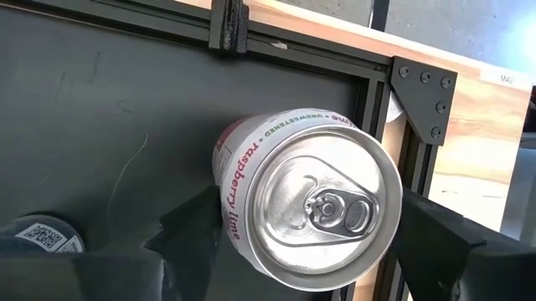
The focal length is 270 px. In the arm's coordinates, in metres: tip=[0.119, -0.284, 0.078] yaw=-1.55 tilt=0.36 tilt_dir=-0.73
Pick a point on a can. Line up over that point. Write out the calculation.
Can: at (307, 178)
Going straight down, the gripper lands at: (297, 198)
Gap right in the picture ≈ -0.005 m (measured in the arm's xy plane; from this camera angle, the point appears right of the landing spot)
Gap up in the picture ≈ 0.012 m
Picture right, in the arm's axes = (cos(yaw), sin(yaw)) = (cos(-1.55), sin(-1.55)) = (0.021, -1.000)
Picture up, in the arm's axes = (-sin(yaw), cos(yaw)) = (1.000, 0.021)
Move = gap right × picture right + gap up × picture up = -0.005 × (0.021, -1.000) + 0.012 × (1.000, 0.021) = (0.012, 0.005) m
New position = tip + move = (0.119, -0.284) + (0.012, 0.005) = (0.131, -0.279) m
Distance to move = √(0.012² + 0.005²) = 0.013 m
Already lined up (within 0.02 m)? 0.013 < 0.02, so yes
